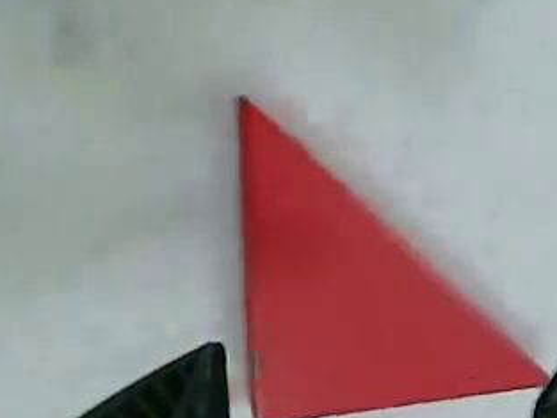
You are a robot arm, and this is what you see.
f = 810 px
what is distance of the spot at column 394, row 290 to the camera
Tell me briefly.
Depth: 7.4 inches.
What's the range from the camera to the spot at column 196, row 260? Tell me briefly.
Close to 6.9 inches.
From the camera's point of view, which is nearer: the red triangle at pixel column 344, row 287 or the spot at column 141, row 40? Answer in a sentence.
It's the spot at column 141, row 40.
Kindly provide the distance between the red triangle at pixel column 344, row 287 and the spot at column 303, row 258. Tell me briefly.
Best guess: 0.5 inches.
